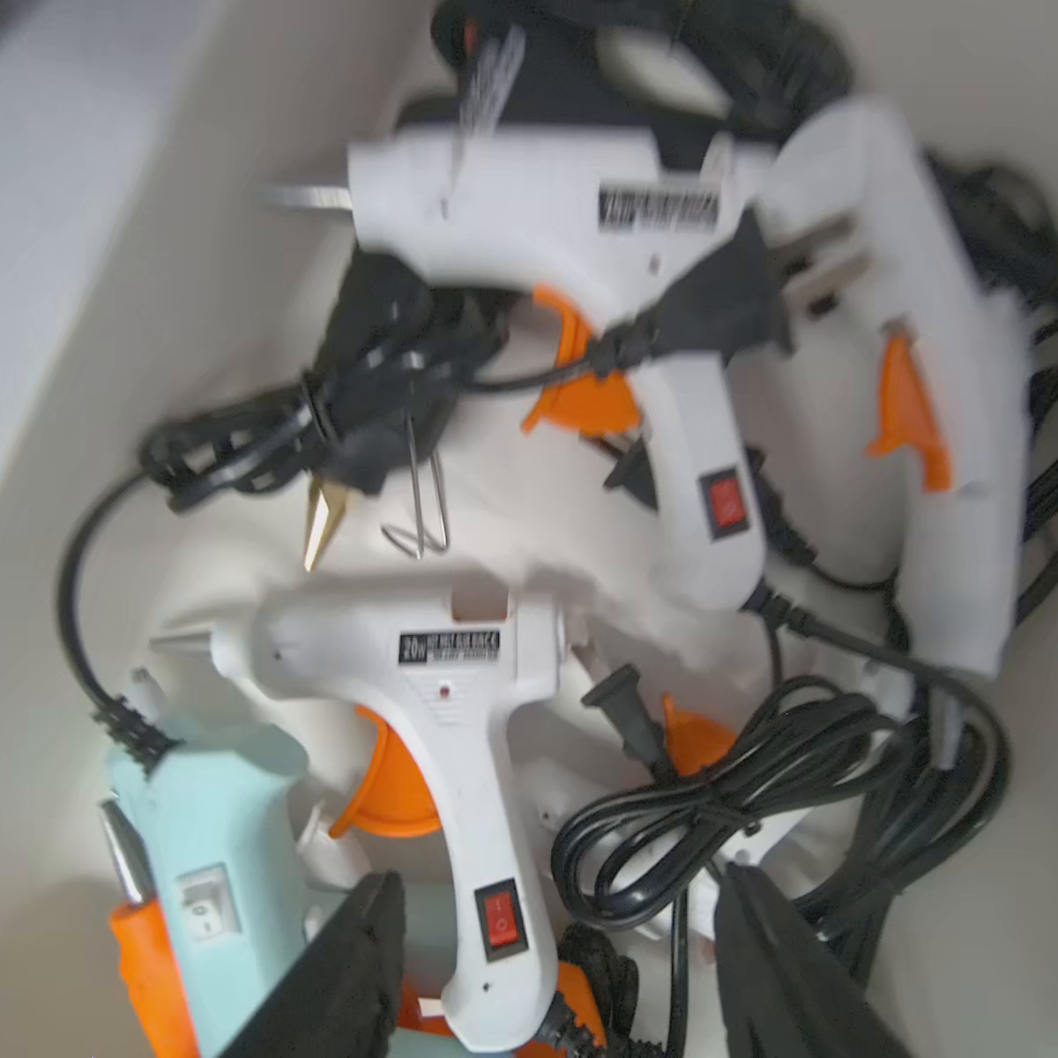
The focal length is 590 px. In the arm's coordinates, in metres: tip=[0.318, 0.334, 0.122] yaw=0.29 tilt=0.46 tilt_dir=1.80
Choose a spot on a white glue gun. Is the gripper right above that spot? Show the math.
White glue gun: at (459, 680)
Going straight down, the gripper lands at: (513, 739)
Offset right in the picture ~ -0.014 m
Offset up in the picture ~ 0.015 m
Picture right, in the arm's axes = (cos(yaw), sin(yaw)) = (cos(0.29), sin(0.29)) = (0.958, 0.286)
Picture up, in the arm's axes = (-sin(yaw), cos(yaw)) = (-0.286, 0.958)
Move = offset right * picture right + offset up * picture up = -0.014 * (0.958, 0.286) + 0.015 * (-0.286, 0.958) = (-0.018, 0.010) m
New position = tip + move = (0.318, 0.334) + (-0.018, 0.010) = (0.300, 0.344) m
Distance to move = sqrt((-0.018)**2 + 0.010**2) = 0.021 m
Lined up (within 0.02 m)? 0.021 >= 0.02, so no
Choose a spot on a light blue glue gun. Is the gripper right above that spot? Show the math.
Light blue glue gun: at (203, 824)
Going straight down, the gripper lands at: (513, 739)
Offset right in the picture ~ -0.075 m
Offset up in the picture ~ -0.013 m
Picture right, in the arm's axes = (cos(yaw), sin(yaw)) = (cos(0.29), sin(0.29)) = (0.958, 0.286)
Picture up, in the arm's axes = (-sin(yaw), cos(yaw)) = (-0.286, 0.958)
Move = offset right * picture right + offset up * picture up = -0.075 * (0.958, 0.286) + (-0.013) * (-0.286, 0.958) = (-0.068, -0.034) m
New position = tip + move = (0.318, 0.334) + (-0.068, -0.034) = (0.250, 0.300) m
Distance to move = sqrt((-0.068)**2 + (-0.034)**2) = 0.076 m
Lined up (within 0.02 m)? 0.076 >= 0.02, so no
